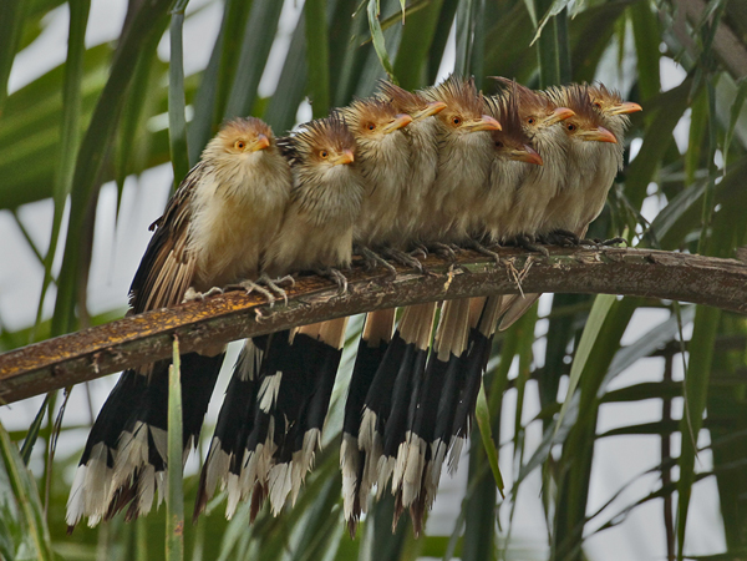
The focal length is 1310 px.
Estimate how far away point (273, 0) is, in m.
0.870
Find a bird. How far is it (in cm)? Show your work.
Pixel: (420, 319)
Endpoints: (352, 529), (472, 80)
Apparent size = sqrt((472 - 352)^2 + (529 - 80)^2) = 465 px
Real size: about 34.0 cm
Distance from the camera = focal length * real size / apparent size = 1310 * 34.0 / 465 = 95.8 cm
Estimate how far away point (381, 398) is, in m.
0.951
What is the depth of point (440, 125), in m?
0.973
